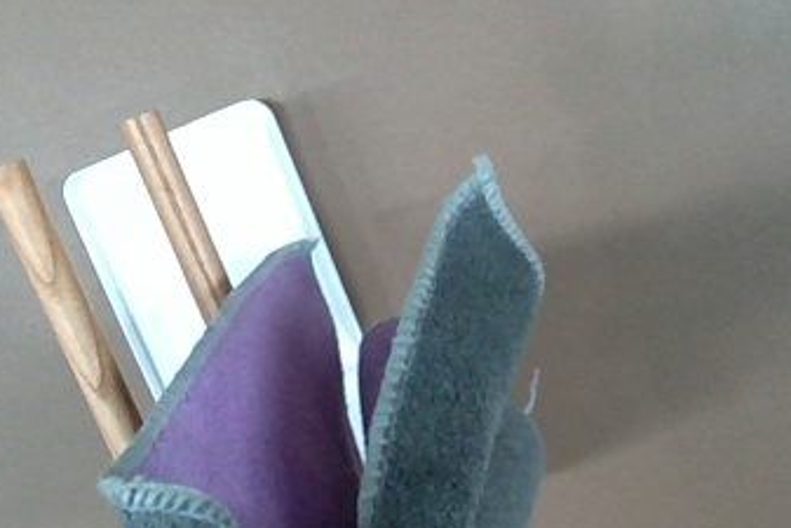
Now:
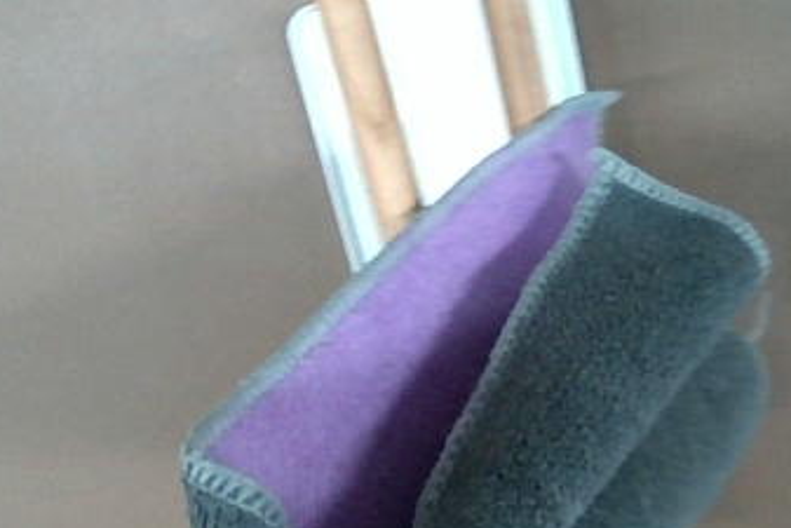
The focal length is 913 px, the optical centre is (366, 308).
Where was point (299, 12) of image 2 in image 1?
[71, 177]
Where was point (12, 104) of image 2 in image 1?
out of view
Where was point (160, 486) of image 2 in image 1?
out of view
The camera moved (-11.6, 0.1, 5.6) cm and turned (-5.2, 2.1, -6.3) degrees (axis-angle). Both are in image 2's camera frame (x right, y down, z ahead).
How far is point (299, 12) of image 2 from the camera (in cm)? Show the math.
Same point in image 1: (71, 177)
Lens distortion: small
With the camera's turn undone = (71, 177) rotated by (5.2, -2.1, 6.3) degrees = (49, 54)
Disparity in x = 49 − 299 = -250 px
Pixels from centre = 49 − 366 = -317 px
Depth = (focal length × move right − pixels from centre × move ahead) ÷ disparity = (913 × (-11.6) − (-317) × 5.6) ÷ (-250) = (-10590.8 − (-1775.2)) ÷ (-250) = -8815.6 ÷ (-250) = 35.3 cm
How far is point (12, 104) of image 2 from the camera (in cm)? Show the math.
Same point in image 1: out of view, so can't triangulate
Depth ≈ 37.9 cm
